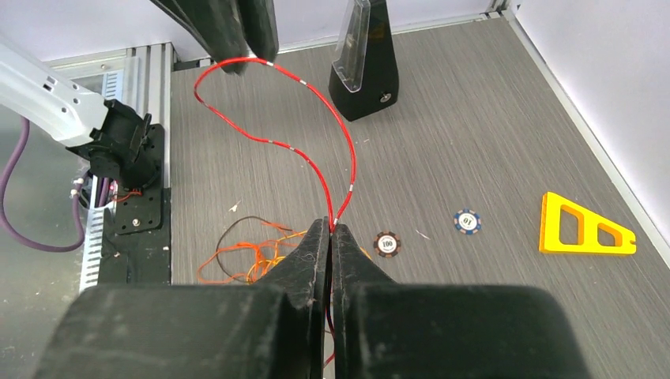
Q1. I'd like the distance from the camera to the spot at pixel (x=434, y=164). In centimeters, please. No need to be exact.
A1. ~57 cm

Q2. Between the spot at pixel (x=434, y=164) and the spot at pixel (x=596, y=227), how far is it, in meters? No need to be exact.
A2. ~0.25 m

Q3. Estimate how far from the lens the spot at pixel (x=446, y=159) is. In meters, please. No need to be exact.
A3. ~0.57 m

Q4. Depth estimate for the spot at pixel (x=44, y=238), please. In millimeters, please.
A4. ~518 mm

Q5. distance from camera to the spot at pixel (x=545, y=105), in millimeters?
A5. ~619 mm

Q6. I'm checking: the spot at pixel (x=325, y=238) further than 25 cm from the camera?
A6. Nope

